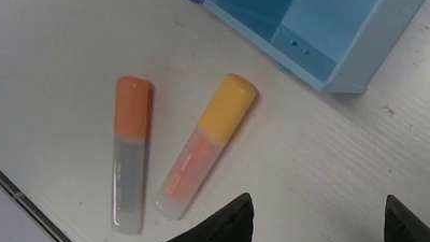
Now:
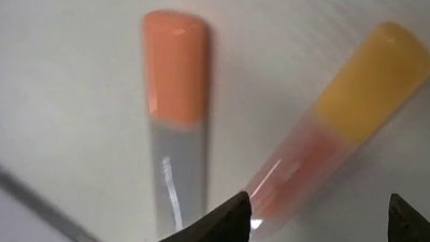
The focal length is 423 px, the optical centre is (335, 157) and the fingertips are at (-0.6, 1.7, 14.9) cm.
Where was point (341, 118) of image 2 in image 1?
[210, 125]
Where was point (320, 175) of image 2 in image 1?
[204, 165]
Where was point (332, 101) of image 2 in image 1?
[207, 119]
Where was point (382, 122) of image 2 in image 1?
[235, 128]
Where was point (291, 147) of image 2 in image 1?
[188, 148]
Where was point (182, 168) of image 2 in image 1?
[130, 168]
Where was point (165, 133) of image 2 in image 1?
[122, 145]
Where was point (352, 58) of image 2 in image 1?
[215, 93]
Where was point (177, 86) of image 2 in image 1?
[131, 115]
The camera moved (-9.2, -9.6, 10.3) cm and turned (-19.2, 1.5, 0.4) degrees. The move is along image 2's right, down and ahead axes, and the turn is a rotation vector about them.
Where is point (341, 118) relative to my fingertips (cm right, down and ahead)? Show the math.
Same point in image 1: (210, 125)
Lens distortion: small
Without the rotation = (210, 125) rotated by (19.2, -1.5, -0.4) degrees = (185, -27)
Disparity in x = 185 − 341 = -156 px
Pixels from centre = 185 − 335 = -150 px
Depth = (focal length × move right − pixels from centre × move ahead) ÷ disparity = (423 × (-9.2) − (-150) × 10.3) ÷ (-156) = (-3891.6 − (-1545)) ÷ (-156) = -2346.6 ÷ (-156) = 15.0 cm
Right of the camera = (x − centre x) × depth ÷ focal length = (341 − 335) × 15.0 ÷ 423 = 0.2 cm
Down from the camera = (y − centre y) × depth ÷ focal length = (118 − 157) × 15.0 ÷ 423 = -1.4 cm
Offset = (right, down, depth) − fingertips = (0.2, -1.4, 15.0) − (-0.6, 1.7, 14.9) = (0.8, -3.1, 0.1) cm
Is that point where the fingertips would close? no
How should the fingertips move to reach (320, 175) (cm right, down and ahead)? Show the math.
Same point in image 1: (204, 165)
Lens distortion: small
Without the rotation = (204, 165) rotated by (19.2, -1.5, -0.4) degrees = (184, 19)
Disparity in y = 19 − 175 = -156 px
Pixels from centre = 19 − 157 = -138 px
Depth = (focal length × move down − pixels from centre × move ahead) ÷ disparity = (423 × (-9.6) − (-138) × 10.3) ÷ (-156) = (-4060.8 − (-1421.4)) ÷ (-156) = -2639.4 ÷ (-156) = 16.9 cm
Right of the camera = (x − centre x) × depth ÷ focal length = (320 − 335) × 16.9 ÷ 423 = -0.6 cm
Down from the camera = (y − centre y) × depth ÷ focal length = (175 − 157) × 16.9 ÷ 423 = 0.7 cm
Offset = (right, down, depth) − fingertips = (-0.6, 0.7, 16.9) − (-0.6, 1.7, 14.9) = (0.0, -1.0, 2.0) cm
Is that point where the fingertips would close? no
